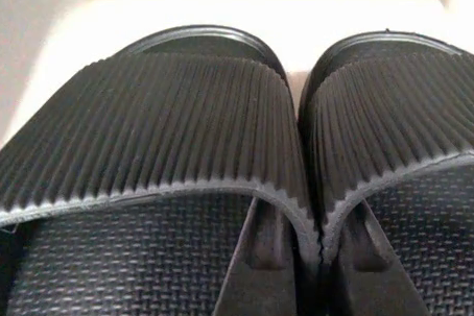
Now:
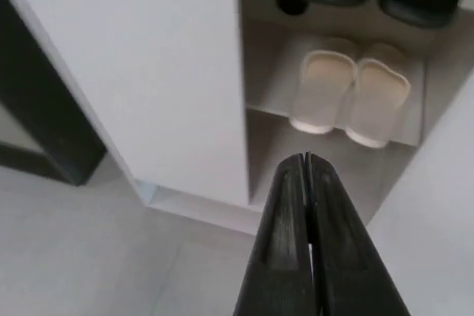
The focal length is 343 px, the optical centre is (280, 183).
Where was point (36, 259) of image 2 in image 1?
out of view
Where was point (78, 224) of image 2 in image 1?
out of view
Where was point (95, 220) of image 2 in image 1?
out of view
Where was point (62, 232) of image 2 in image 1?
out of view
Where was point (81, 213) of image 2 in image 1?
out of view
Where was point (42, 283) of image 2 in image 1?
out of view
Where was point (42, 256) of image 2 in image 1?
out of view
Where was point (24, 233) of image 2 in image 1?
out of view
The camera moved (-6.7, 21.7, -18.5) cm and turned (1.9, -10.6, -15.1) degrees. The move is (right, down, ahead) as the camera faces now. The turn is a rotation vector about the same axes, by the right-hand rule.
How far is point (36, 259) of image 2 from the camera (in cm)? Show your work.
In image 1: out of view, so can't triangulate
Estimated depth ≈ 80.3 cm
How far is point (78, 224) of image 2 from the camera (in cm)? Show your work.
In image 1: out of view, so can't triangulate
Estimated depth ≈ 85.4 cm
